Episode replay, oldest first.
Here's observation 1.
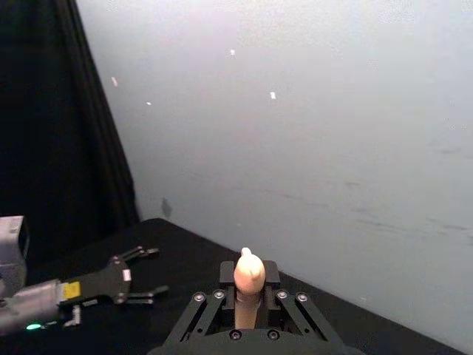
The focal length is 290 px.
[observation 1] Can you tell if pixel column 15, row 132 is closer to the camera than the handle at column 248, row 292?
no
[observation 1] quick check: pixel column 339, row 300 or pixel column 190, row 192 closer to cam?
Pixel column 339, row 300 is the nearer one.
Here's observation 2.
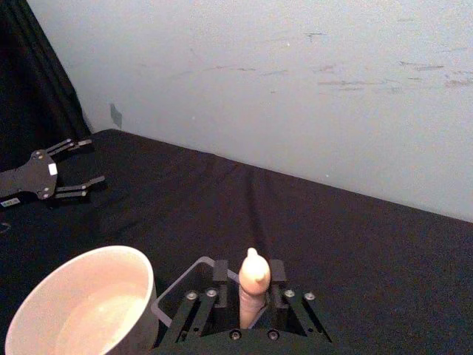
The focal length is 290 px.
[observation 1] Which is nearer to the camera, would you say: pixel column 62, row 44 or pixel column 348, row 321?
Pixel column 348, row 321 is closer to the camera.
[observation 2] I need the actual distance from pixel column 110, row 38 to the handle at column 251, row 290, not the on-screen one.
Just about 67.2 centimeters.
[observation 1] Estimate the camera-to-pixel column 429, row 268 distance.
I'd estimate 39.4 centimeters.
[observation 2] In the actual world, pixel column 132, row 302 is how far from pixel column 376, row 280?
The distance is about 26.9 centimeters.
